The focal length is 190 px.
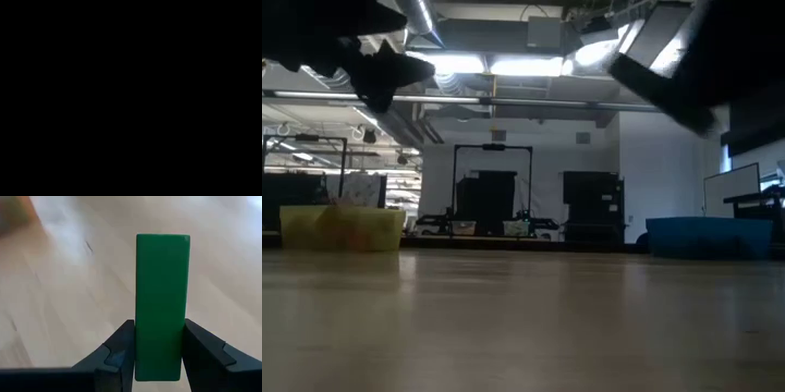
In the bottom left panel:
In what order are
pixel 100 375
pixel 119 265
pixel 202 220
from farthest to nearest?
pixel 202 220
pixel 119 265
pixel 100 375

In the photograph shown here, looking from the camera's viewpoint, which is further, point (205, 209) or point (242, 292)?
point (205, 209)

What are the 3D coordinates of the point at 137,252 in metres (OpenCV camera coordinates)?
(0.003, -0.019, 0.091)

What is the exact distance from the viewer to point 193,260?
0.268 m

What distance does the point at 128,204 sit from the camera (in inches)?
13.52

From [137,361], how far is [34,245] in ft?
0.929

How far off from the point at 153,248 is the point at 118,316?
0.504 feet

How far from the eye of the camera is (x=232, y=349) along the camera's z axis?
6.7 cm

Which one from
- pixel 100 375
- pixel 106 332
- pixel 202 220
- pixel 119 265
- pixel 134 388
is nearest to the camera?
pixel 100 375

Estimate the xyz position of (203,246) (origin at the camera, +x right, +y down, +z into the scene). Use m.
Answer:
(0.108, -0.071, 0.279)

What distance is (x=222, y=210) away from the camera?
1.037 ft

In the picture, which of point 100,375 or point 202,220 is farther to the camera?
point 202,220

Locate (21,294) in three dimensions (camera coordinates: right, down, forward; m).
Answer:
(-0.145, 0.000, 0.262)

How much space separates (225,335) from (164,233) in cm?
17.6

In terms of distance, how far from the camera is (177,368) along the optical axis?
98 mm

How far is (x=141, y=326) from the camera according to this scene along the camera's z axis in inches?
3.75

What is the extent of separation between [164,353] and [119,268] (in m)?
0.188

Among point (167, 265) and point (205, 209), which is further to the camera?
point (205, 209)

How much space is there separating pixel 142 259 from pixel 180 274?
0.019 metres

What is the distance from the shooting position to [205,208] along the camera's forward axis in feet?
1.059

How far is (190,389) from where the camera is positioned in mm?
186

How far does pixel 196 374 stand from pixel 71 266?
24.1cm

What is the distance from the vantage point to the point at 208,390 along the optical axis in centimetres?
7.0
